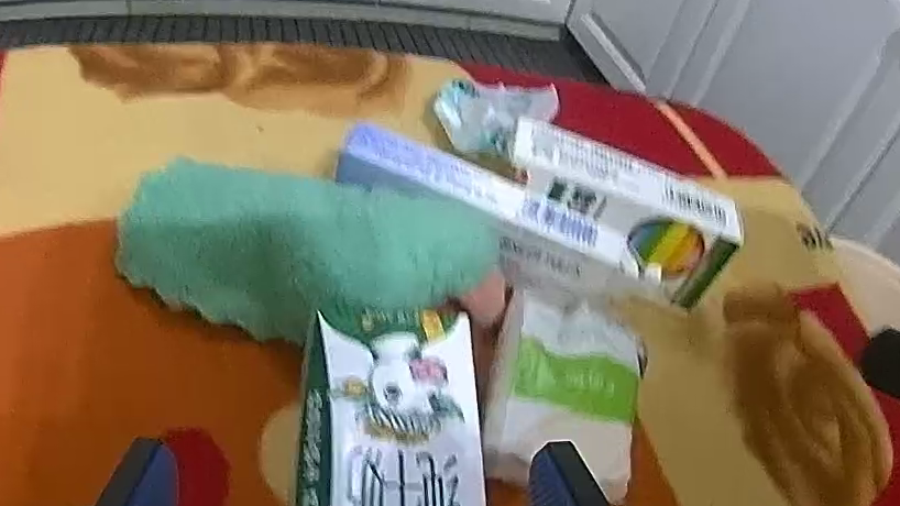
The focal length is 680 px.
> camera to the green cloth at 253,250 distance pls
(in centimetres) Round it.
22cm
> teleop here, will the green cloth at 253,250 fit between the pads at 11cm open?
Yes
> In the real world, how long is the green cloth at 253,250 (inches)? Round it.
5in
